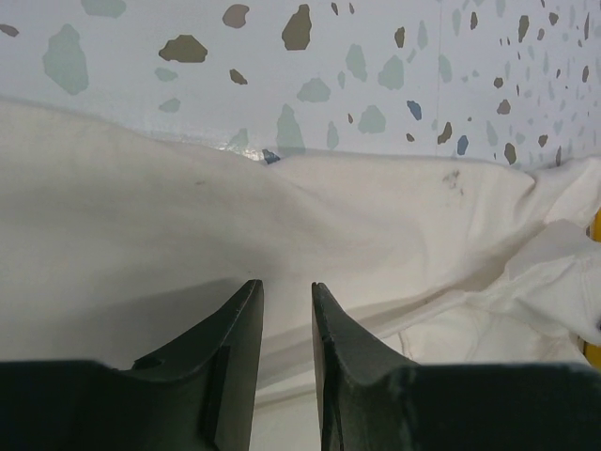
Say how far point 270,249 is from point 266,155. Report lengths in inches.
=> Approx. 1.7 in
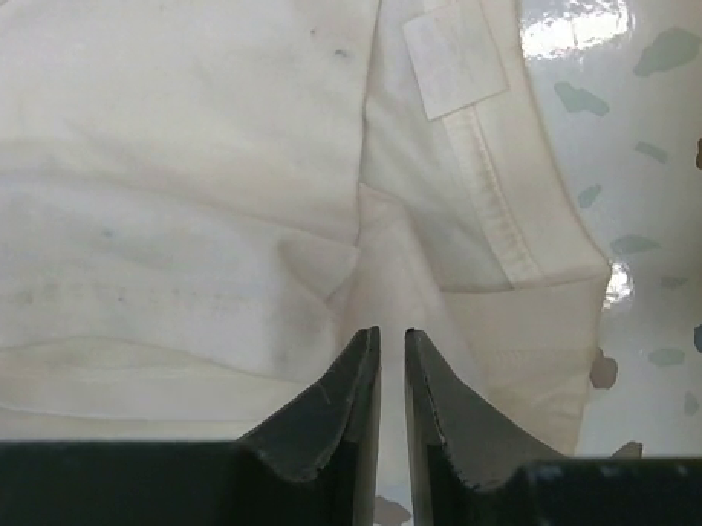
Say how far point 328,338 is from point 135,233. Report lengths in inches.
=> Approx. 2.6 in
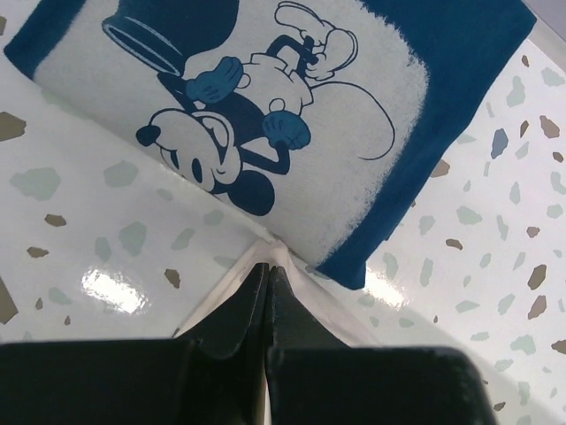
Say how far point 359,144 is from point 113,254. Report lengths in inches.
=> Approx. 6.0 in
